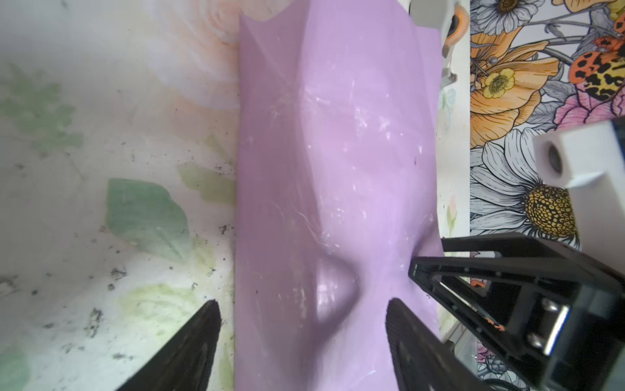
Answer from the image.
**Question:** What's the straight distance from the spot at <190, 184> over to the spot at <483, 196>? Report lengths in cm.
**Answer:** 67.3 cm

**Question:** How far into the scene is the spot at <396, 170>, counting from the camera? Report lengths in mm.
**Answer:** 110 mm

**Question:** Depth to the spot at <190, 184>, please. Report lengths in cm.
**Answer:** 13.2 cm

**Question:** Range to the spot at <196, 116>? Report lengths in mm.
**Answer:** 134 mm

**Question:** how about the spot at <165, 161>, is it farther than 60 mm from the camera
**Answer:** yes

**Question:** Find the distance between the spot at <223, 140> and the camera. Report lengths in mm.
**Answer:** 144 mm

